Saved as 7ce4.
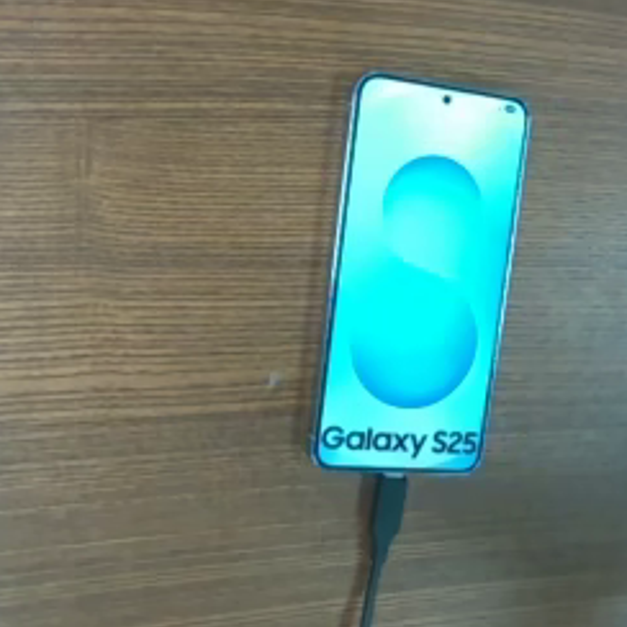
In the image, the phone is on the right.
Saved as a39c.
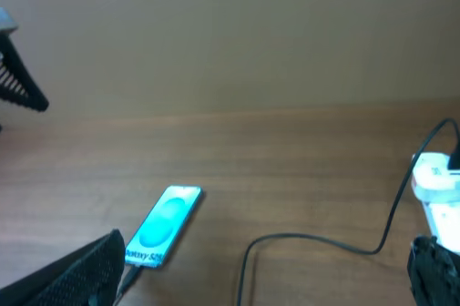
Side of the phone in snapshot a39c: left.
